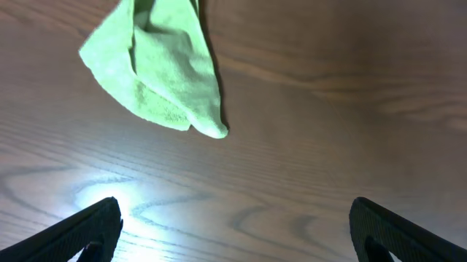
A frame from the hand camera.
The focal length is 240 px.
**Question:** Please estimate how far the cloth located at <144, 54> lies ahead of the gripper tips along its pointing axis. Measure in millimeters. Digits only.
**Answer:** 268

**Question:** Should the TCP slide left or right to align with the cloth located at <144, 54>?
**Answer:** left

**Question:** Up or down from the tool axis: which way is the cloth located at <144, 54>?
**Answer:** up

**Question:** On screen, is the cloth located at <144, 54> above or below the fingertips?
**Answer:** above

